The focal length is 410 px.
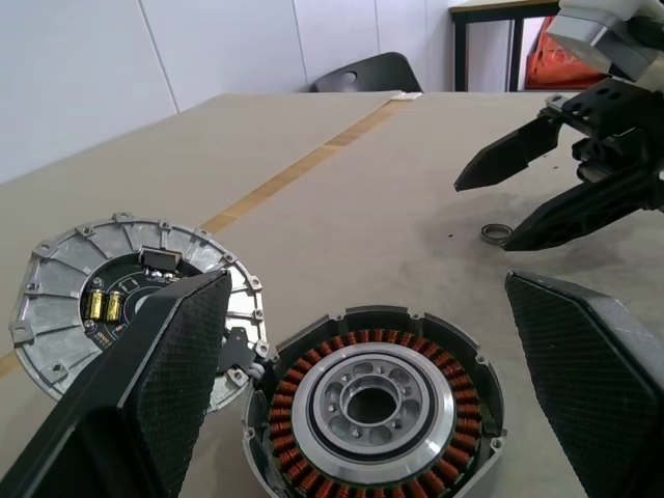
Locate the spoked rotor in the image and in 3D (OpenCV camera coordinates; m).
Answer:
(372, 396), at (0.016, 0.056, 0.152)

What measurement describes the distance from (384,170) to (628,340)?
0.311m

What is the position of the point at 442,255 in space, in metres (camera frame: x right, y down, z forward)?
(0.069, 0.003, 0.246)

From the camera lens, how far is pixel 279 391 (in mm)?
157

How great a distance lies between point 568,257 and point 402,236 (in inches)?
3.89

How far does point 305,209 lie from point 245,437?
8.22 inches

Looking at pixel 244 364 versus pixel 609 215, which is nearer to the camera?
pixel 244 364

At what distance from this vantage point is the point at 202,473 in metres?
0.154

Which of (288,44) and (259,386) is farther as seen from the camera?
(288,44)

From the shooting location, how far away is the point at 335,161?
0.398m

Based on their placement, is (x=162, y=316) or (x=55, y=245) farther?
(x=55, y=245)

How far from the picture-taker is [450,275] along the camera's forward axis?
22.9 centimetres

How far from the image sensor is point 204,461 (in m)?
0.158

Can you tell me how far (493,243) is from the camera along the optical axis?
0.250 meters

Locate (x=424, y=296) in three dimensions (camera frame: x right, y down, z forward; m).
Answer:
(0.051, 0.025, 0.218)

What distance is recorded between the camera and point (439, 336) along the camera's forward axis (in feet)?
0.551

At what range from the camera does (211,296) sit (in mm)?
88

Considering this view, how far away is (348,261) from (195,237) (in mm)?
104
